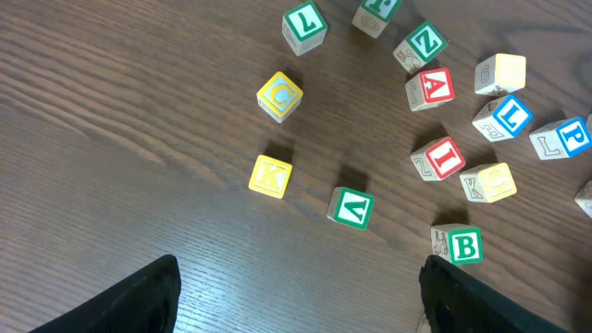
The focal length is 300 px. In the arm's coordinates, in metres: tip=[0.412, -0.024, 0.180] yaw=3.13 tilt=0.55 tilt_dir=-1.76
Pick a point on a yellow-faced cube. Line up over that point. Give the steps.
Yellow-faced cube: pixel (272, 170)
Spot straight below the gripper: (275, 220)
Error right in the picture ≈ -0.005 m
Error up in the picture ≈ 0.044 m
Picture right, in the arm's axes = (cos(yaw), sin(yaw)) = (cos(3.13), sin(3.13)) = (-1.000, 0.012)
Picture up, in the arm's axes = (-sin(yaw), cos(yaw)) = (-0.012, -1.000)
Move = error right * picture right + error up * picture up = -0.005 * (-1.000, 0.012) + 0.044 * (-0.012, -1.000) = (0.004, -0.044) m
New position = tip + move = (0.412, -0.024) + (0.004, -0.044) = (0.416, -0.068) m
Length of the move = sqrt(0.004^2 + (-0.044)^2) = 0.044 m
Lined up before moving (within 0.02 m)? 0.044 >= 0.02, so no
